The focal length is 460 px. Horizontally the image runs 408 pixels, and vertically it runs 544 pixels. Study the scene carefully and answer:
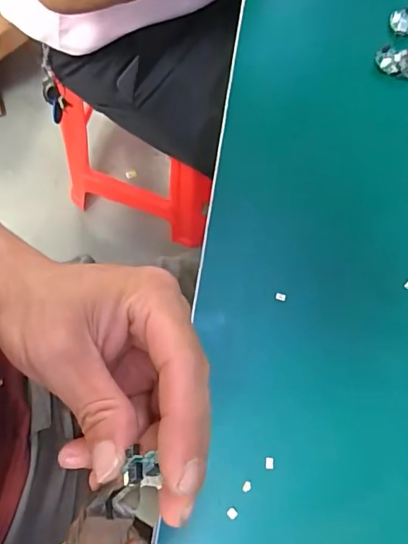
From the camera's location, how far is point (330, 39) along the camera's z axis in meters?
0.446

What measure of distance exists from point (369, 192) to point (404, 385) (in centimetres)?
15.8

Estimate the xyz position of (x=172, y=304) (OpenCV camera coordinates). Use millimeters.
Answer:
(-14, 15, 196)

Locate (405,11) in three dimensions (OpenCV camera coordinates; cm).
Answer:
(17.4, -22.3, 42.7)

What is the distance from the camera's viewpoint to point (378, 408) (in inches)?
12.98

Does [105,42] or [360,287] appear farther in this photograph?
[105,42]

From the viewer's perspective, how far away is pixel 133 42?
1.860 ft

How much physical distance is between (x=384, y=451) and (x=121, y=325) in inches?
8.95

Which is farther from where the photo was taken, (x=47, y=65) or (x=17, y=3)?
(x=47, y=65)

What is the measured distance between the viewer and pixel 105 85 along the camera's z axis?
633 mm

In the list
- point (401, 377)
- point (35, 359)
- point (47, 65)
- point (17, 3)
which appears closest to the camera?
point (35, 359)

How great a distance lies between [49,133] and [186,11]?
0.757m

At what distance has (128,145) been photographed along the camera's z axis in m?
1.182

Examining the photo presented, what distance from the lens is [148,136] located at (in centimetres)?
66.2

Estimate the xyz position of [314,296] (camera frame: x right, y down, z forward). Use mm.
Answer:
(86, 21, 368)

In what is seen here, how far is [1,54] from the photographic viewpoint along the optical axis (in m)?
0.974

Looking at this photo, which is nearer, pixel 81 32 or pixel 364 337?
pixel 364 337

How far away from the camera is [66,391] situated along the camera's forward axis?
19.1 centimetres

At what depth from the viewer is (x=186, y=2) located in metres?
0.552

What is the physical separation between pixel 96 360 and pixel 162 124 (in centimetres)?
49.3

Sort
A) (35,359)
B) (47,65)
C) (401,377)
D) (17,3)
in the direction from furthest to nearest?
(47,65) > (17,3) > (401,377) > (35,359)

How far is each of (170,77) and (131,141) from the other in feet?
2.023
